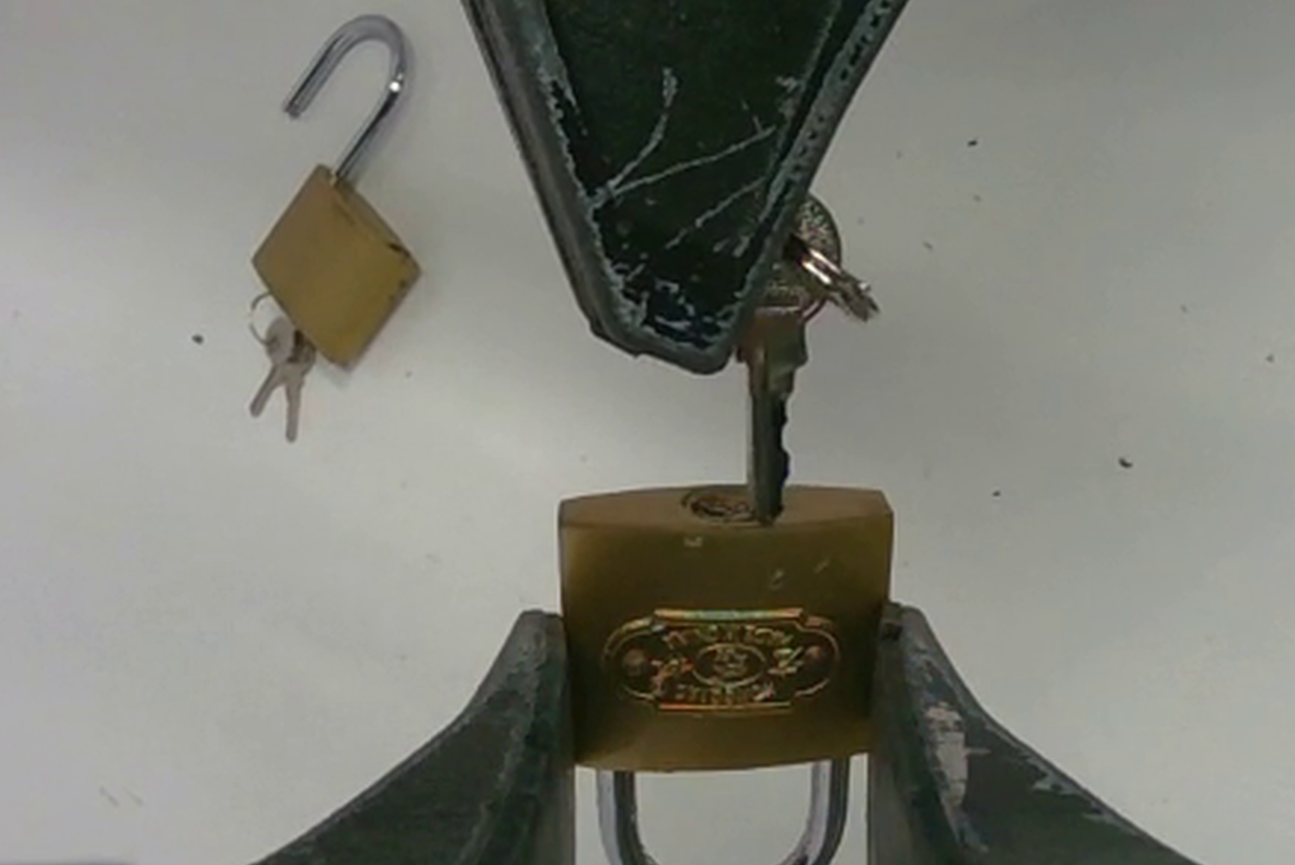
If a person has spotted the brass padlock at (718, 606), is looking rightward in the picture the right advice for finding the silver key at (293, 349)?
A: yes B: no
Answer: B: no
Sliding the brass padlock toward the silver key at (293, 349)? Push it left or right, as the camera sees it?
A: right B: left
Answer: B: left
